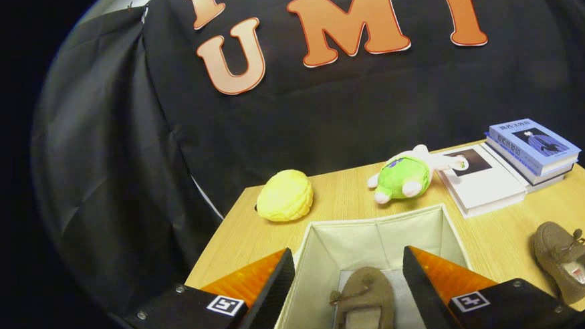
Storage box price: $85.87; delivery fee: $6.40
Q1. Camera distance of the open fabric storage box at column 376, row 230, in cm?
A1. 26.8

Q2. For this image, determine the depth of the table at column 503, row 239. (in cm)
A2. 23.7

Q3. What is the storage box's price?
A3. The storage box's price is $85.87.

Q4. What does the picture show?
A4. A gripper is over an open fabric box holding a brown shoe, on a wooden table with another shoe, soft toys and books.

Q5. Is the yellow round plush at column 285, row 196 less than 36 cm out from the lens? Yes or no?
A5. No

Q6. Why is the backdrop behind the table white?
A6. The backdrop is actually black, not white.

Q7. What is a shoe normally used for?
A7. Covering and protecting the foot

